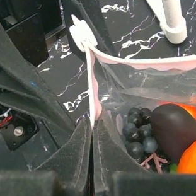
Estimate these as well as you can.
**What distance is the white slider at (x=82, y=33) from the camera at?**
20.0 centimetres.

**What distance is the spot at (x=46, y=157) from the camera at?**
49.2 centimetres.

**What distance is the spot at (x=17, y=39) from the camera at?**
20.3 centimetres.

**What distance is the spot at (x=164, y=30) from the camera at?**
45.4 centimetres.

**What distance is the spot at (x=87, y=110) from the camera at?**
49.2 centimetres.

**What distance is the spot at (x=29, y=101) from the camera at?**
20.9 centimetres.

